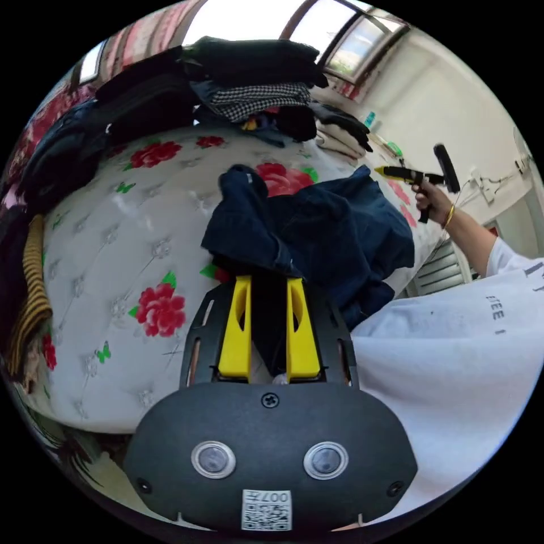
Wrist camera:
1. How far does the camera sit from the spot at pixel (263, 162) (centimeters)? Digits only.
47.2
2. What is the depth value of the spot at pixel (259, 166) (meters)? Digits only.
0.459
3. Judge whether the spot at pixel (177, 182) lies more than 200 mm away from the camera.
Yes.
